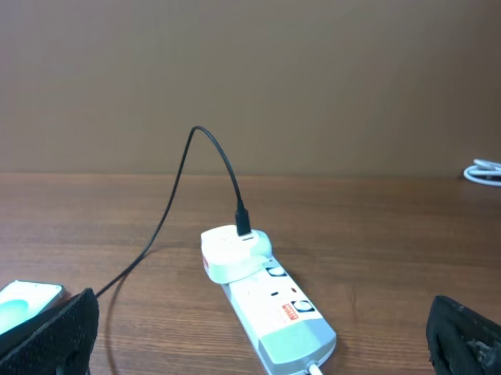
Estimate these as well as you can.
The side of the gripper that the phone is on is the left.
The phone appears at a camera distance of 0.351m.
